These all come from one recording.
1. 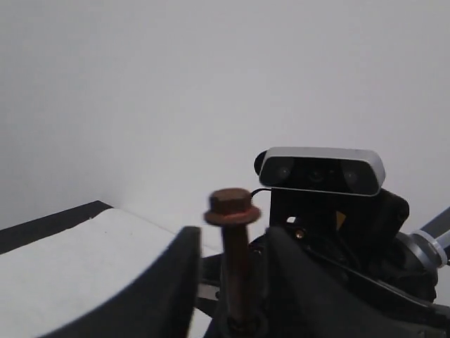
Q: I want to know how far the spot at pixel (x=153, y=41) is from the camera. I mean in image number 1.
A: 71.4 centimetres.
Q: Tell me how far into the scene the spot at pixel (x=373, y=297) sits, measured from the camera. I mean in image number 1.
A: 18.1 centimetres.
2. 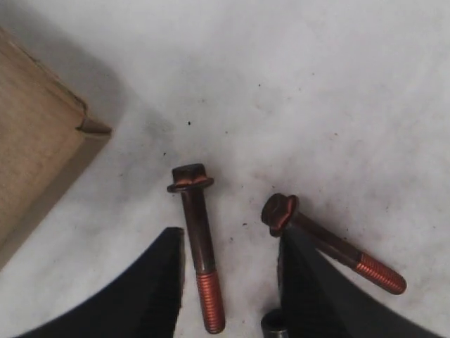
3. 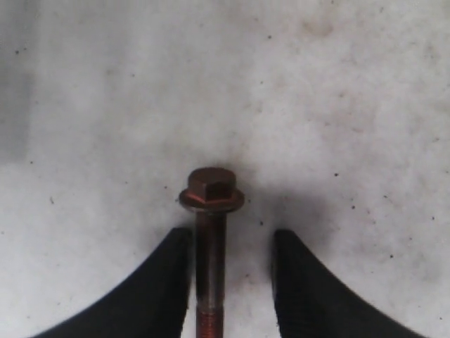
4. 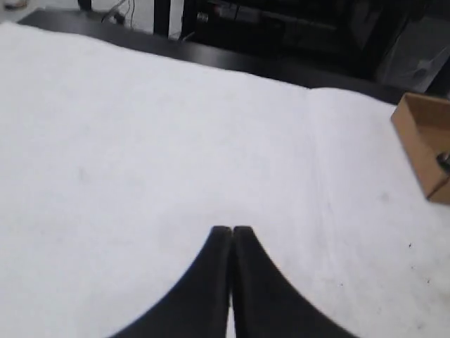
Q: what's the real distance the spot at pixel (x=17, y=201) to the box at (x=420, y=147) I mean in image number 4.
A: 38.4 centimetres.
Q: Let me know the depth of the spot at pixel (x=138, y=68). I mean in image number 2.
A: 16.0 centimetres.
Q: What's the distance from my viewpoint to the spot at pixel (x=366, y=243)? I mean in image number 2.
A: 16.8 centimetres.
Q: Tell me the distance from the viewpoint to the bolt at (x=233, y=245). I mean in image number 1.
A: 10.5 centimetres.
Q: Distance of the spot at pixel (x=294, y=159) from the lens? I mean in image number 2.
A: 16.6 centimetres.
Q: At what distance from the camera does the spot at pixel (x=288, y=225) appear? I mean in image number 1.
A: 21.0 centimetres.
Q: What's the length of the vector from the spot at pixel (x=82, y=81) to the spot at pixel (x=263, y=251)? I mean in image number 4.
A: 38.2 centimetres.
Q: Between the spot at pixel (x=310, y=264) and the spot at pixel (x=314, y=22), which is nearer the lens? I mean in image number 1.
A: The spot at pixel (x=310, y=264).
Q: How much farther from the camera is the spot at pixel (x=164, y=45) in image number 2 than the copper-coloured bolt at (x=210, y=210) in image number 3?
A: 5.8 centimetres.
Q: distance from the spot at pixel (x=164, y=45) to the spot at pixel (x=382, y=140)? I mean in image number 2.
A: 11.3 centimetres.
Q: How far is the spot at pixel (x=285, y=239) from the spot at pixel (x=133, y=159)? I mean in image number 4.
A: 15.7 centimetres.
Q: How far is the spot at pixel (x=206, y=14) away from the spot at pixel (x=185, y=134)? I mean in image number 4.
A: 117.9 centimetres.
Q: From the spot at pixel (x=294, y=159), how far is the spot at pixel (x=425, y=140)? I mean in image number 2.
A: 6.4 centimetres.
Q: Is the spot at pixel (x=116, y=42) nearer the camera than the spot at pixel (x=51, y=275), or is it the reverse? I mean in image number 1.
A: The spot at pixel (x=51, y=275).
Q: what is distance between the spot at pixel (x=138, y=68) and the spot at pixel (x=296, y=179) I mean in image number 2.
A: 9.0 centimetres.
